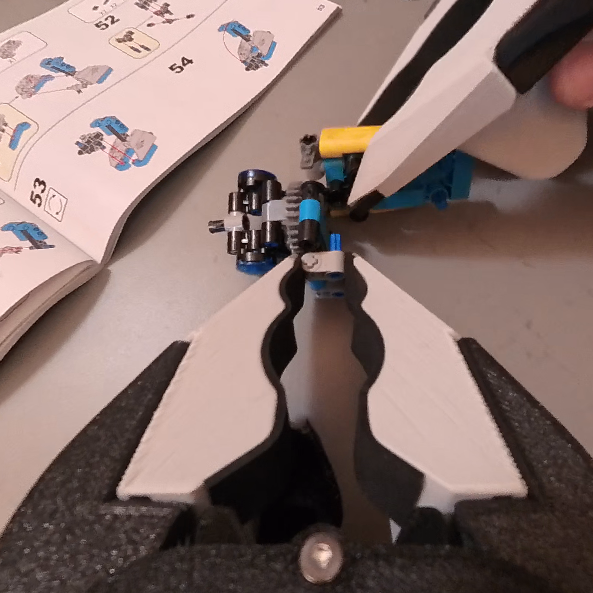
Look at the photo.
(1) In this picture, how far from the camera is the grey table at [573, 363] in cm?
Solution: 14.7 cm
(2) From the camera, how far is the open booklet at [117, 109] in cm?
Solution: 19.6 cm
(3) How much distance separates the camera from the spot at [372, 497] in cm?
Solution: 7.6 cm
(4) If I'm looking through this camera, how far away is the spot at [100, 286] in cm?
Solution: 17.9 cm
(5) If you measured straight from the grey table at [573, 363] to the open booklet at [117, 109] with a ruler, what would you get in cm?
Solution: 22.7 cm
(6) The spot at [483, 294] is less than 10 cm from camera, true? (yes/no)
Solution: no
